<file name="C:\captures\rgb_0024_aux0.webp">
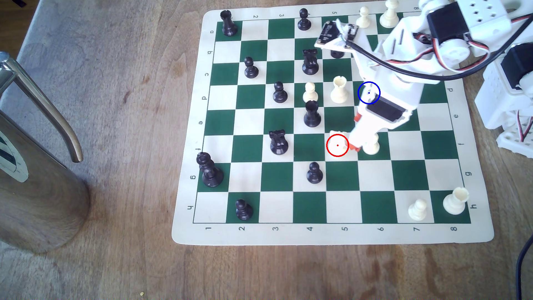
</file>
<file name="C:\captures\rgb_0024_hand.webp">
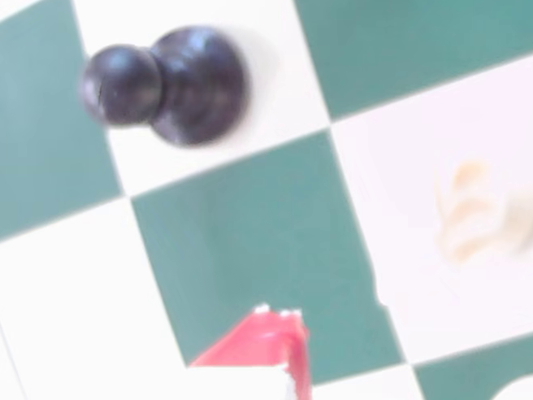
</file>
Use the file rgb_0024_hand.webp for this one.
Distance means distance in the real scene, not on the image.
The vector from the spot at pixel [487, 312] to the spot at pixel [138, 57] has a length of 2.4 inches.
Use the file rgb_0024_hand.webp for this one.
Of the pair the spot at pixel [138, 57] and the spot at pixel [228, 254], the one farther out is the spot at pixel [228, 254].
